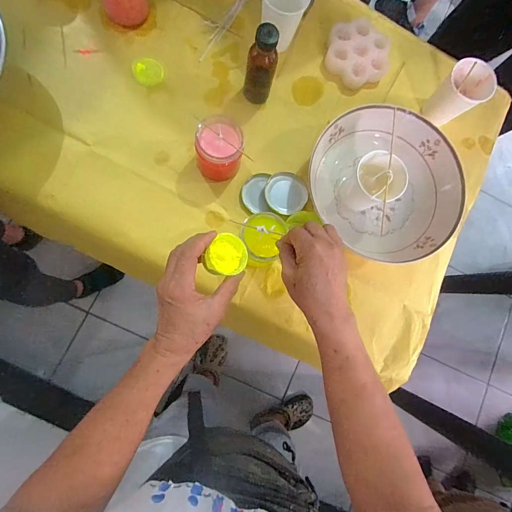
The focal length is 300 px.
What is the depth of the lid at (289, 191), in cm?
48.4
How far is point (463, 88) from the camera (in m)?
0.46
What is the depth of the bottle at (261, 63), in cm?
44.1
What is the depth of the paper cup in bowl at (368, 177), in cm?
44.8
